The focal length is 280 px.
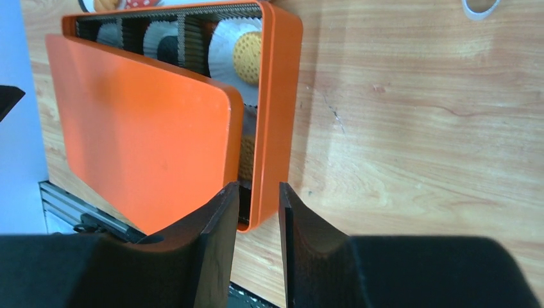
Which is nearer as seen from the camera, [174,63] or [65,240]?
[65,240]

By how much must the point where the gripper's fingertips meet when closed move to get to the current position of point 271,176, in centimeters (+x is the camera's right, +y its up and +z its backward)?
(0.7, -0.2, -10.6)

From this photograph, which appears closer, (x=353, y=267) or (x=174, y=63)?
(x=353, y=267)

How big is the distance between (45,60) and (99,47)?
341 millimetres

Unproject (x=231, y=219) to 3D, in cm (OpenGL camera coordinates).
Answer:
(-1.6, -3.0, -12.1)

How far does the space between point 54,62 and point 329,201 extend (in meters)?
0.384

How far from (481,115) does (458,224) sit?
0.085 m

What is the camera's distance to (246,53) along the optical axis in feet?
0.884

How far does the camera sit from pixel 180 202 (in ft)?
0.883

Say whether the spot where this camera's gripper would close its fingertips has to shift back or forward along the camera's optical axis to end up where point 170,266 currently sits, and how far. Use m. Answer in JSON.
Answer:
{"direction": "back", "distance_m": 0.100}

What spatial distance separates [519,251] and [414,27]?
17.9 centimetres

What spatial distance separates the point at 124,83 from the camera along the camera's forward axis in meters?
0.276

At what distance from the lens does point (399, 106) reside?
21.9 centimetres

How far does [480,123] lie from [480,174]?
0.123 feet

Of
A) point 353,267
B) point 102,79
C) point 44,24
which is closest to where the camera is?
point 353,267

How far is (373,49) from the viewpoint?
0.222 m

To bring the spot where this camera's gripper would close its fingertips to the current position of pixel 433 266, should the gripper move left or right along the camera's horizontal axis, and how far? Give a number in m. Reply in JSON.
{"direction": "right", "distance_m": 0.025}

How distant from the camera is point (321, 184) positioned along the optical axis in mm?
269

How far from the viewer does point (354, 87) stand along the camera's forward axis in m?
0.235

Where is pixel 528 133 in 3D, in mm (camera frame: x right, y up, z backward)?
(172, 12, -181)

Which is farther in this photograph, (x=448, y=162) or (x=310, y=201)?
(x=310, y=201)

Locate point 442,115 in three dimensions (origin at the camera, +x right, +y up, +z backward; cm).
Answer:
(13.0, 2.8, -20.5)

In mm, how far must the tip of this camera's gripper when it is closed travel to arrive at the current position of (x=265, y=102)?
96

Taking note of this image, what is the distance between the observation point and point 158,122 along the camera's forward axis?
26.0 cm

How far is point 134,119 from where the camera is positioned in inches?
11.10

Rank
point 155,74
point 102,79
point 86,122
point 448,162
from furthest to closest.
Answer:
1. point 86,122
2. point 102,79
3. point 155,74
4. point 448,162
